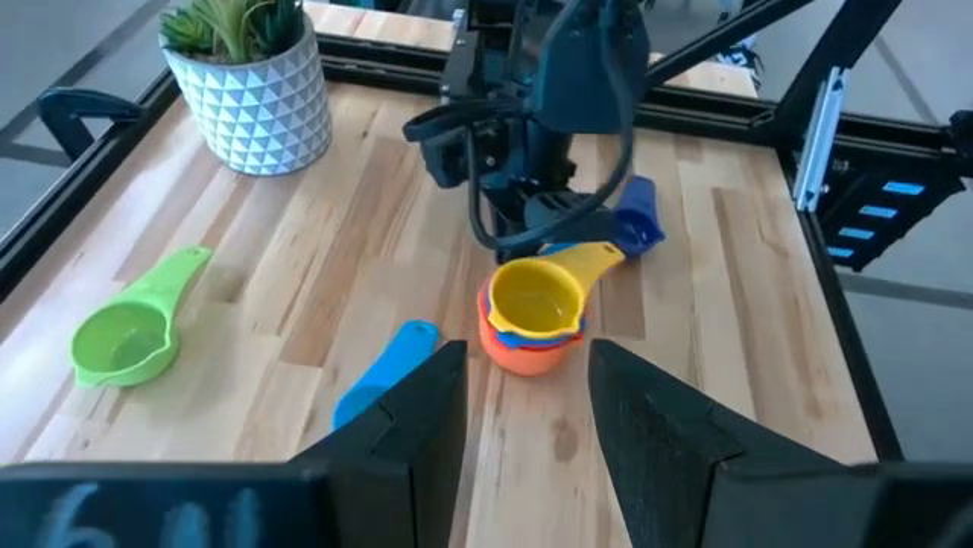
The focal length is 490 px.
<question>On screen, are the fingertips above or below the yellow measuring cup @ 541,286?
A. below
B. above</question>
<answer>A.</answer>
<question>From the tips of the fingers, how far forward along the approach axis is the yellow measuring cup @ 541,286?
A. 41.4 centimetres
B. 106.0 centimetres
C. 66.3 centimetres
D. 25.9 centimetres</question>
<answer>D.</answer>
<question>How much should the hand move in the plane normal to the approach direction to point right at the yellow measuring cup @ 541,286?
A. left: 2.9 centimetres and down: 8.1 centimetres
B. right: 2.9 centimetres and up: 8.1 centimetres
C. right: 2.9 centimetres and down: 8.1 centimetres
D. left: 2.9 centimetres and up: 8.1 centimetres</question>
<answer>C.</answer>
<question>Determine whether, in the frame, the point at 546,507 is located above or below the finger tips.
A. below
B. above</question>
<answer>A.</answer>
